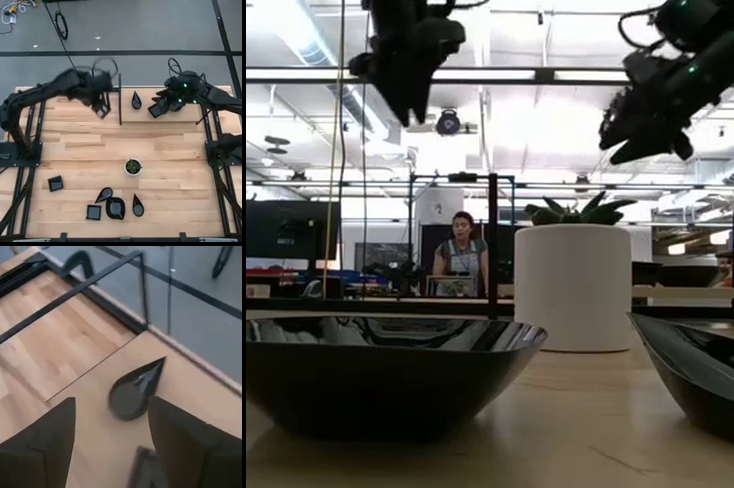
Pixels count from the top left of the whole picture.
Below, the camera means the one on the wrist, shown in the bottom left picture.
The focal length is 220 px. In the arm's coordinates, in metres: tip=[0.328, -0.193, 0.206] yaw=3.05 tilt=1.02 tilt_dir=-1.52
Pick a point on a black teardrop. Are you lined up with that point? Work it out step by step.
Black teardrop: at (135, 391)
Going straight down, the gripper lands at: (136, 472)
Offset right in the picture ≈ 0.009 m
Offset up in the picture ≈ 0.094 m
Picture right, in the arm's axes = (cos(yaw), sin(yaw)) = (cos(3.05), sin(3.05)) = (-0.996, 0.091)
Picture up, in the arm's axes = (-sin(yaw), cos(yaw)) = (-0.091, -0.996)
Move = offset right × picture right + offset up × picture up = 0.009 × (-0.996, 0.091) + 0.094 × (-0.091, -0.996) = (-0.018, -0.093) m
Goal = tip + move = (0.328, -0.193) + (-0.018, -0.093) = (0.310, -0.286) m
Distance to move = √((-0.018)² + (-0.093)²) = 0.095 m
Lined up (within 0.02 m)? 0.095 ≥ 0.02, so no
